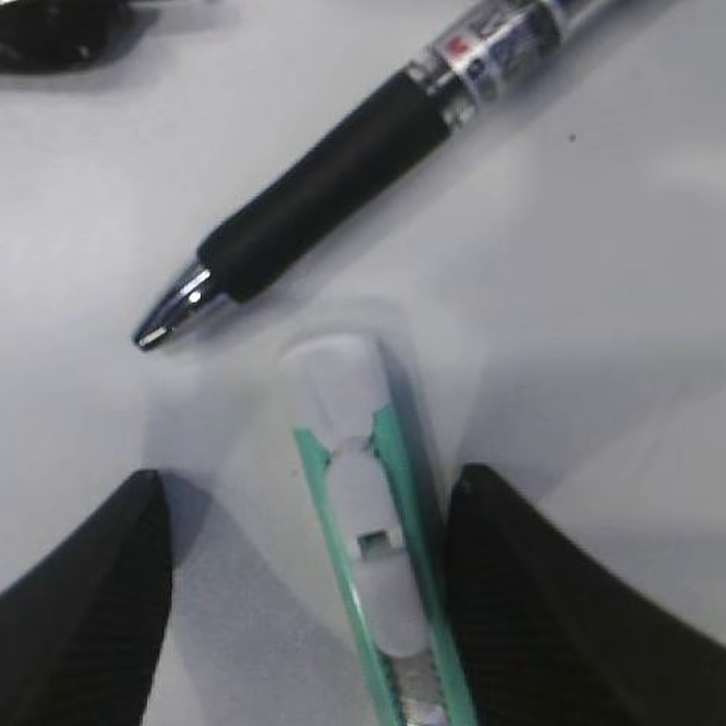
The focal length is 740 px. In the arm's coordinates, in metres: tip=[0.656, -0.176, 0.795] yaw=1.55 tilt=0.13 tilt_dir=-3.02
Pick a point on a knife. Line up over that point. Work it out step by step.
Knife: pixel (365, 515)
Where the gripper would land: (304, 489)
Error right in the picture ≈ 0.009 m
Error up in the picture ≈ 0.001 m
Picture right, in the arm's axes = (cos(yaw), sin(yaw)) = (cos(1.55), sin(1.55)) = (0.021, 1.000)
Picture up, in the arm's axes = (-sin(yaw), cos(yaw)) = (-1.000, 0.021)
Move = error right × picture right + error up × picture up = 0.009 × (0.021, 1.000) + 0.001 × (-1.000, 0.021) = (-0.001, 0.009) m
New position = tip + move = (0.656, -0.176) + (-0.001, 0.009) = (0.655, -0.167) m
Length of the move = √((-0.001)² + 0.009²) = 0.009 m
Already lined up (within 0.02 m)? 0.009 < 0.02, so yes
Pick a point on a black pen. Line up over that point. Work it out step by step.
Black pen: pixel (339, 166)
Where the gripper would land: (304, 489)
Error right in the picture ≈ 0.005 m
Error up in the picture ≈ 0.052 m
Picture right, in the arm's axes = (cos(yaw), sin(yaw)) = (cos(1.55), sin(1.55)) = (0.021, 1.000)
Picture up, in the arm's axes = (-sin(yaw), cos(yaw)) = (-1.000, 0.021)
Move = error right × picture right + error up × picture up = 0.005 × (0.021, 1.000) + 0.052 × (-1.000, 0.021) = (-0.052, 0.006) m
New position = tip + move = (0.656, -0.176) + (-0.052, 0.006) = (0.604, -0.170) m
Length of the move = √((-0.052)² + 0.006²) = 0.052 m
Already lined up (within 0.02 m)? 0.052 ≥ 0.02, so no
